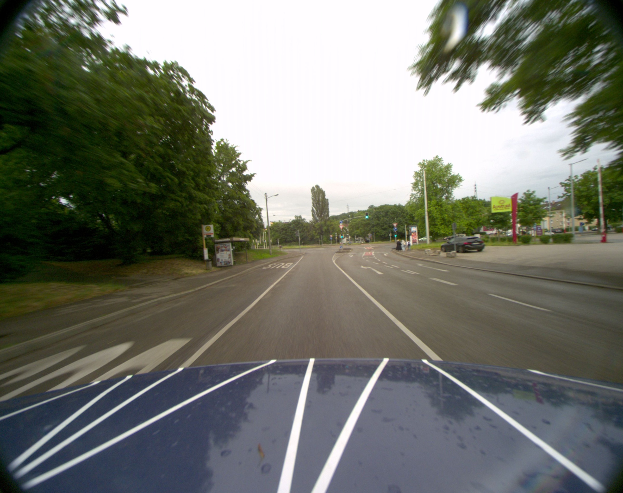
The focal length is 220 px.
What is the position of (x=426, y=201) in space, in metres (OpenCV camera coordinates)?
(20.69, -8.62, 39.96)

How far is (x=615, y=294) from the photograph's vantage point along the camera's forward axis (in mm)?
5698

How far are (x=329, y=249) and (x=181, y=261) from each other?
31.4 metres

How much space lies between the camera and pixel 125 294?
8.98 meters

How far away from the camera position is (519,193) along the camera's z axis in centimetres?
2294

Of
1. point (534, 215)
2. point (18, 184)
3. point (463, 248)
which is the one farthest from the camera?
point (534, 215)

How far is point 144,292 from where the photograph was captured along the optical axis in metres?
9.11

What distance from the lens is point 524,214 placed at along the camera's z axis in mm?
26619

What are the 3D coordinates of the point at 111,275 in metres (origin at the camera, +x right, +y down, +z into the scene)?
(-12.40, 1.64, 13.50)

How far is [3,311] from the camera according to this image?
19.5ft

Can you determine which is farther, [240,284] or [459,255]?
[459,255]

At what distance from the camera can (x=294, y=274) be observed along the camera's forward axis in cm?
1371

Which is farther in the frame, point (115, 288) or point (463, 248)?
point (463, 248)

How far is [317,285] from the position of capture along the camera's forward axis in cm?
940

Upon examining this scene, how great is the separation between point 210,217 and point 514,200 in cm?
3024

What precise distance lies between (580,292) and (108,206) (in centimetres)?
1864

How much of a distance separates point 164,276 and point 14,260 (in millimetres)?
5696

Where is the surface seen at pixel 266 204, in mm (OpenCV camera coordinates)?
(-7095, -6821, 33928)

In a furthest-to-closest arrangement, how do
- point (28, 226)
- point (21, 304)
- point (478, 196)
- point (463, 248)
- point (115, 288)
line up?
1. point (478, 196)
2. point (463, 248)
3. point (28, 226)
4. point (115, 288)
5. point (21, 304)

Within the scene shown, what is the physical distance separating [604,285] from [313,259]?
21.2 m

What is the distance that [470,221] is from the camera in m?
72.7

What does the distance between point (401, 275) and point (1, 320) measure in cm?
1335

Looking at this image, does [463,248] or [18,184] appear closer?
[18,184]
